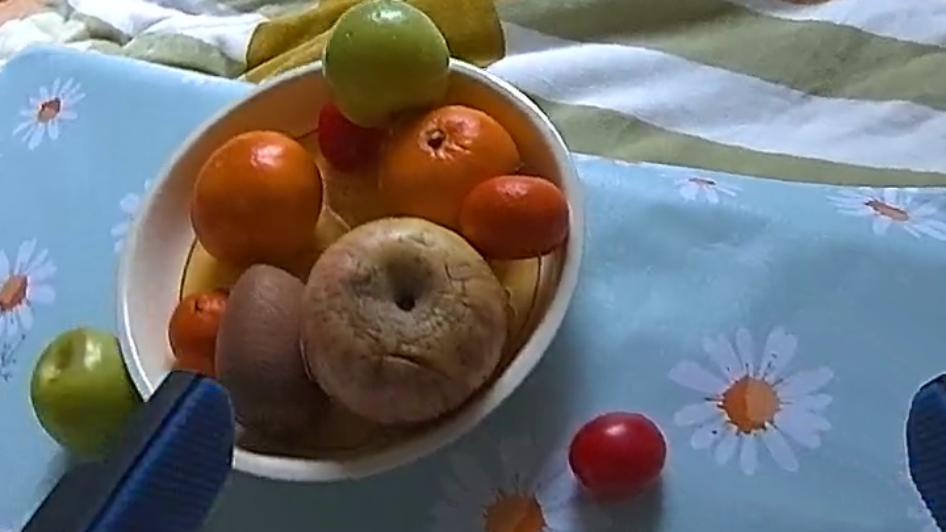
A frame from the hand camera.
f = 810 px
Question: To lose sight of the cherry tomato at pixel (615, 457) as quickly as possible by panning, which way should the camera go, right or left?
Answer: left

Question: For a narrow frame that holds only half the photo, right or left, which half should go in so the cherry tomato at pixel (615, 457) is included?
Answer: right

